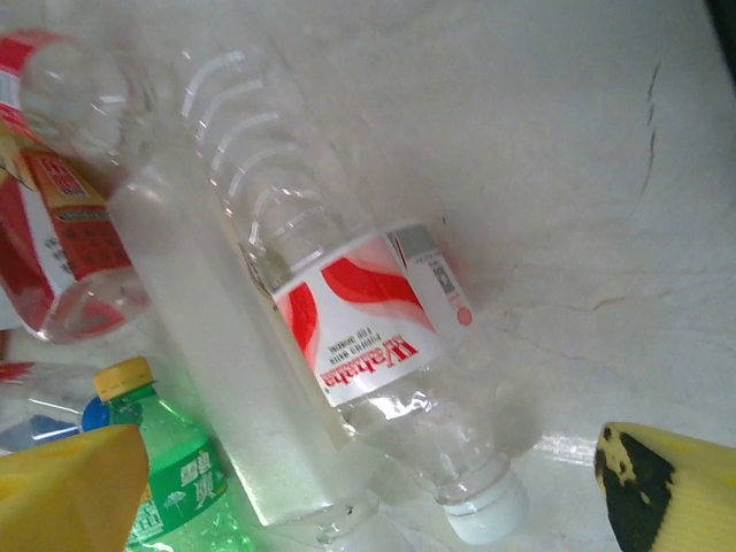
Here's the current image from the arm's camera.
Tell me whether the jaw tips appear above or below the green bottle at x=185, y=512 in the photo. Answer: Above
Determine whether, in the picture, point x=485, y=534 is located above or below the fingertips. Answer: Below
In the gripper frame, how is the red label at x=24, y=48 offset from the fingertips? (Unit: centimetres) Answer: 16.9 cm to the left, 7.6 cm up and 17.9 cm forward
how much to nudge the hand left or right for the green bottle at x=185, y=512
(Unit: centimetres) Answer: 9.7 cm to the left
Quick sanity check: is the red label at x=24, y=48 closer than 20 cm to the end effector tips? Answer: No
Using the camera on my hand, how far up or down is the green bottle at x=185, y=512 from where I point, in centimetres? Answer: 14.6 cm down
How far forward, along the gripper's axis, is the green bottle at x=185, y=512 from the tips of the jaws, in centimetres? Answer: 9.1 cm
